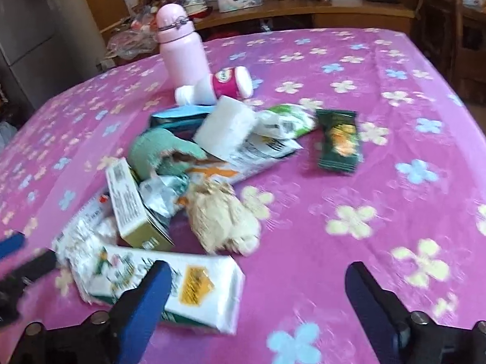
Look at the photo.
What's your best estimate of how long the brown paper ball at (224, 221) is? 6.8 cm
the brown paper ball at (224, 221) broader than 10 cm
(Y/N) N
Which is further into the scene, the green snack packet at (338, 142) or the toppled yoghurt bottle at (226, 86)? The toppled yoghurt bottle
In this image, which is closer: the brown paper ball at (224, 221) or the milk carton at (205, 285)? The milk carton
